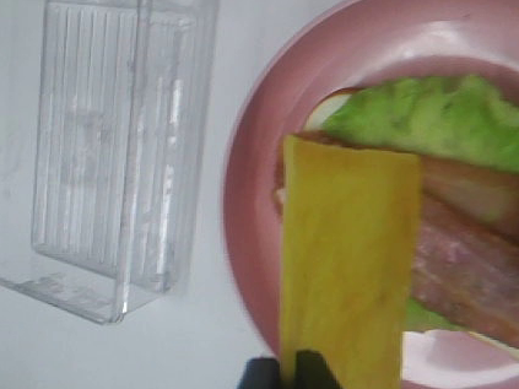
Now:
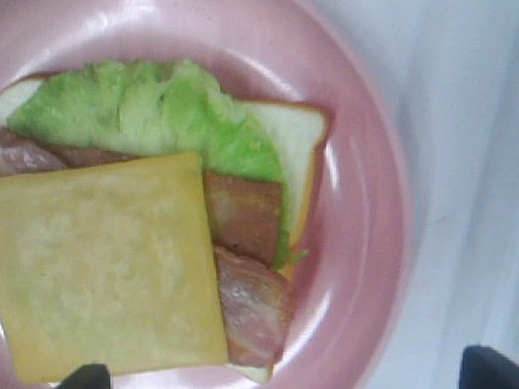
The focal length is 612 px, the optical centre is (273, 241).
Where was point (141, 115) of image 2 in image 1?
[430, 123]
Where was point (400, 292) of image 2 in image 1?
out of view
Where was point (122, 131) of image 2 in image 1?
[410, 134]
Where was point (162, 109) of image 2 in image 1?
[447, 115]
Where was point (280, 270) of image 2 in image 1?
out of view
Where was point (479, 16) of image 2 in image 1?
out of view
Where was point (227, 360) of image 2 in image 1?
[501, 340]
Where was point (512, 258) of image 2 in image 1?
out of view
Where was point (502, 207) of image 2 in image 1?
out of view
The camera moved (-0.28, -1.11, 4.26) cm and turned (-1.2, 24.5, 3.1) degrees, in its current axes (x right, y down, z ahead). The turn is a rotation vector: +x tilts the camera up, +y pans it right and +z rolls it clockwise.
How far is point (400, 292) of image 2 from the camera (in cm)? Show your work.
Match in image 1: out of view, so can't triangulate
Depth by eye ≈ 22.9 cm
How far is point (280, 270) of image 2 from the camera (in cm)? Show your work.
Match in image 1: out of view, so can't triangulate
Depth by eye ≈ 23.1 cm
